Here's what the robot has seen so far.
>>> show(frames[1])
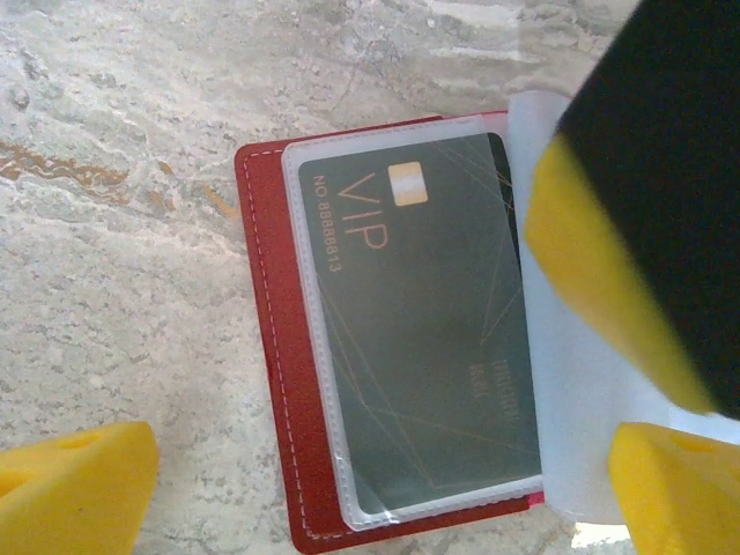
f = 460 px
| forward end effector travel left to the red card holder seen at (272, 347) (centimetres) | 3 |
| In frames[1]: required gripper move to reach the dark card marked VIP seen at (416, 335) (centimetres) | right: 1, then up: 1, then forward: 3 |
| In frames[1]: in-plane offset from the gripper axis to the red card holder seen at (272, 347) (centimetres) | left: 3, then up: 0 |
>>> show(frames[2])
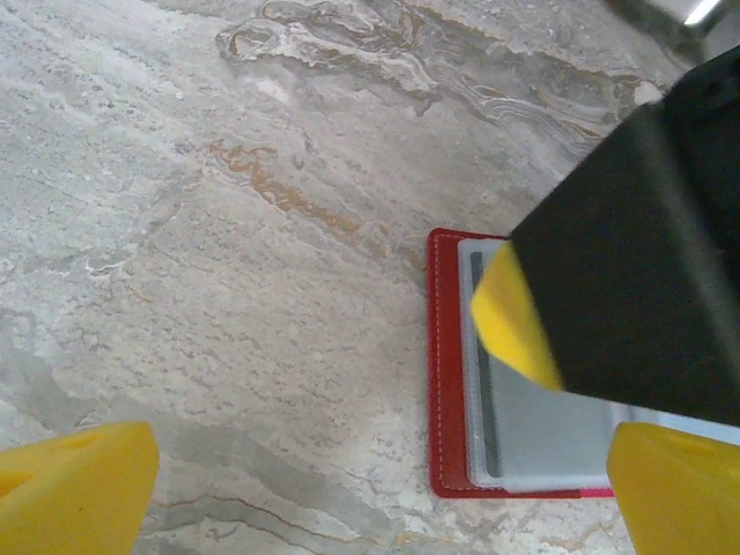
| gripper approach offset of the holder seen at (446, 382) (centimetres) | 7 |
